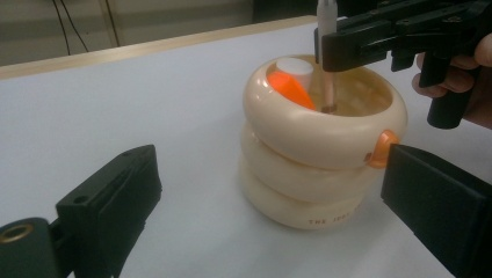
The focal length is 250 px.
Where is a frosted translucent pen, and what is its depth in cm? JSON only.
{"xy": [326, 12], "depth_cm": 14.7}
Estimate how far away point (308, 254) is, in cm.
17.5
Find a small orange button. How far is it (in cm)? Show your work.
Location: (378, 155)
Opposite edges: (373, 167), (393, 132)
Apparent span = sqrt((393 - 373)^2 + (167 - 132)^2) = 40 px
Actual span: about 2.1 cm
Depth = focal length * actual span / apparent span = 250 * 2.1 / 40 = 13.1 cm
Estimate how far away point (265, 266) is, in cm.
16.7
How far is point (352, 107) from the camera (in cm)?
19.3
